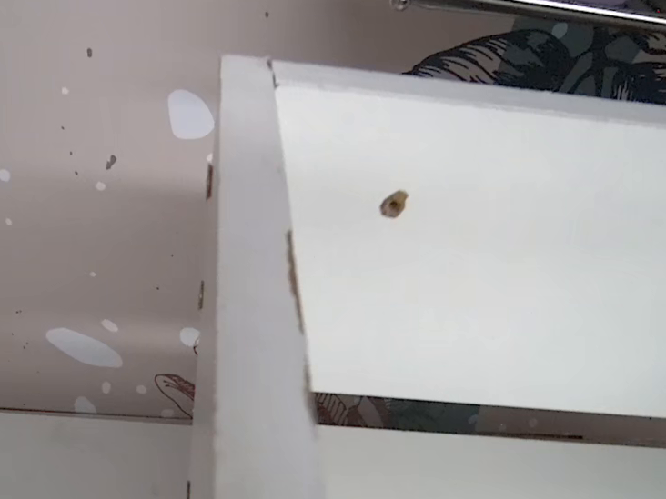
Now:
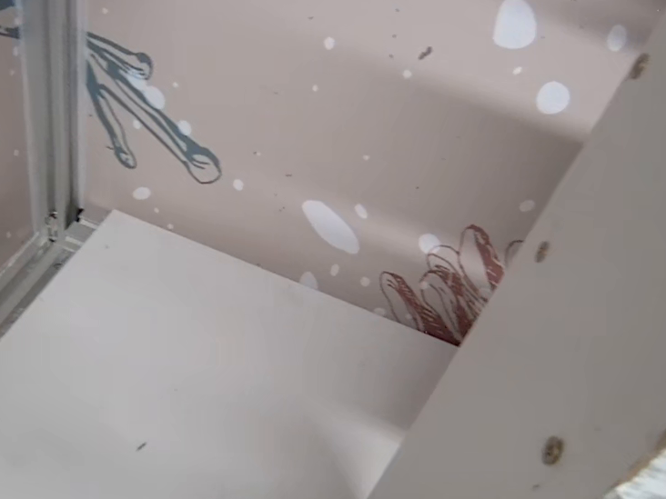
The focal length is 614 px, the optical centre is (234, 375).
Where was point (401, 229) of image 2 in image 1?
[159, 330]
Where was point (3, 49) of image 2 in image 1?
out of view
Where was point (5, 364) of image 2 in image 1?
out of view
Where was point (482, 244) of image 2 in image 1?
hidden
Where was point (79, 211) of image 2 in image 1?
out of view
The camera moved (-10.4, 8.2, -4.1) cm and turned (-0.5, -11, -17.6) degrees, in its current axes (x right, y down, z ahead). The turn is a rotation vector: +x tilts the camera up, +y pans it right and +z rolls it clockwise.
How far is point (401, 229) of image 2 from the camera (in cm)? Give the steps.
Match in image 1: (159, 330)
Lens distortion: small, but non-square pixels can throw off triangulation
Depth by eye ≈ 55.8 cm
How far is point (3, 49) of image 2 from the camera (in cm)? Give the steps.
Match in image 1: out of view, so can't triangulate
Depth by eye ≈ 48.9 cm
